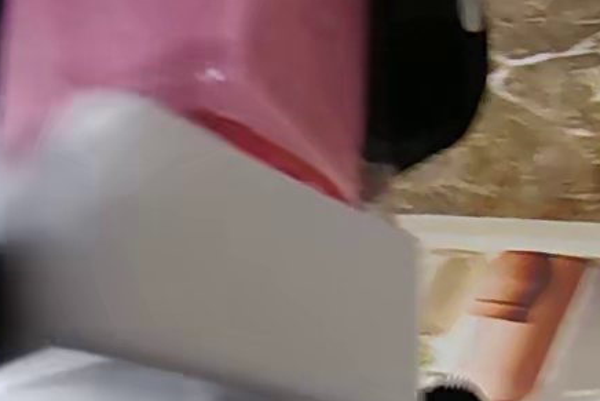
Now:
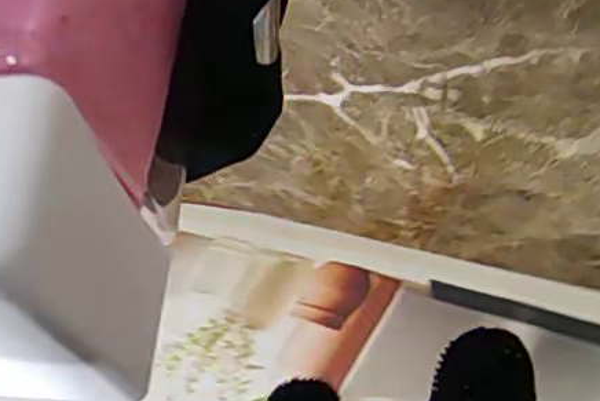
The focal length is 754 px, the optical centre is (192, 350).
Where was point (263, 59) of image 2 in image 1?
[471, 26]
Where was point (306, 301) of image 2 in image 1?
[485, 297]
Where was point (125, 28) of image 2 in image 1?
[320, 24]
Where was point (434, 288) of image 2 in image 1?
out of view
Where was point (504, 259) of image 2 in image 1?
out of view
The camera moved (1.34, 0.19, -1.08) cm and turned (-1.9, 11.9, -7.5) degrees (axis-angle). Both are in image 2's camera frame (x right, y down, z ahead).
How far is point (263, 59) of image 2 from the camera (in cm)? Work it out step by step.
In image 1: (471, 26)
Lens distortion: small
Corrected for the turn = (471, 26) rotated by (1.9, -11.9, 7.5) degrees = (345, 43)
Shift in x = 345 - 263 = 82 px
Pixels from centre = 345 - 192 = 153 px
Depth = (focal length × move right - pixels from centre × move ahead) / shift = (754 × 1.34 - 153 × (-1.08)) / 82 = (1010.36 - (-165.24)) / 82 = 1175.6 / 82 = 14.3 cm
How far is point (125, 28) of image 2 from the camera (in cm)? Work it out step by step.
In image 1: (320, 24)
Lens distortion: small
Corrected for the turn = (320, 24) rotated by (1.9, -11.9, 7.5) degrees = (206, 10)
Shift in x = 206 - 125 = 81 px
Pixels from centre = 206 - 192 = 14 px
Depth = (focal length × move right - pixels from centre × move ahead) / shift = (754 × 1.34 - 14 × (-1.08)) / 81 = (1010.36 - (-15.12)) / 81 = 1025.48 / 81 = 12.7 cm
